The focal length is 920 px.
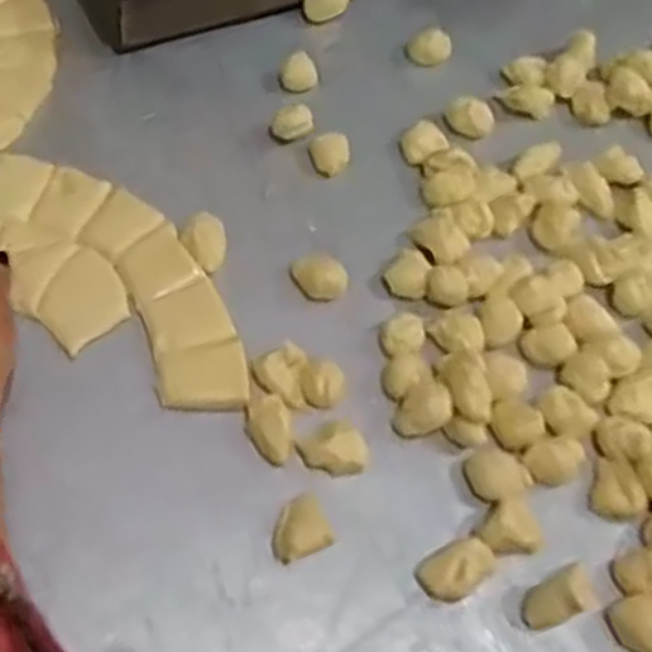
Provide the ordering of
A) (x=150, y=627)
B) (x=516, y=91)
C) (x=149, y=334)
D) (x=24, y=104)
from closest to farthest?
(x=150, y=627) < (x=149, y=334) < (x=24, y=104) < (x=516, y=91)

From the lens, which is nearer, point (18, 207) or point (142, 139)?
point (18, 207)

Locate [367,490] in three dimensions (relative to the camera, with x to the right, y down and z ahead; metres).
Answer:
(0.022, 0.095, 0.568)

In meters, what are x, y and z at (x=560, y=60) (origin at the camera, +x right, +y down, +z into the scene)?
(0.181, -0.208, 0.732)

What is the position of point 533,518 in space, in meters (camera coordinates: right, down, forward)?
(0.117, 0.109, 0.573)

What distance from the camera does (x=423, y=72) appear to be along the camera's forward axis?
73.7 cm

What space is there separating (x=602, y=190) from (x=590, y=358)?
14.1cm

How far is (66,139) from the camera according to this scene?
663mm

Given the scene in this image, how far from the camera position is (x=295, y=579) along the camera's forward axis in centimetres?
54.0

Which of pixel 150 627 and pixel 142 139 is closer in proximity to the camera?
pixel 150 627

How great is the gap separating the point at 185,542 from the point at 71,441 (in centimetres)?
9.1

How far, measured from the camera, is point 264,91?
0.703 meters

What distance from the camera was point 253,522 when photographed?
551 millimetres

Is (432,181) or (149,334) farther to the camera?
(432,181)

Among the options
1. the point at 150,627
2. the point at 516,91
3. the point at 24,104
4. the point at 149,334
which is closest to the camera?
the point at 150,627

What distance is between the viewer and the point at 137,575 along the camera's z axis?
0.528 metres

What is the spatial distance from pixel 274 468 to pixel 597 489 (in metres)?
0.192

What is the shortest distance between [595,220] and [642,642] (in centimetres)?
28.5

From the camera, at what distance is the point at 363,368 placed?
627 mm

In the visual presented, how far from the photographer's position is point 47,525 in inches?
20.85

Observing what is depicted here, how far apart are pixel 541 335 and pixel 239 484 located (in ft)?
0.721

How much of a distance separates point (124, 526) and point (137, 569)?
25 millimetres

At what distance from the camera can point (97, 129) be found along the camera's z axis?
2.208 ft
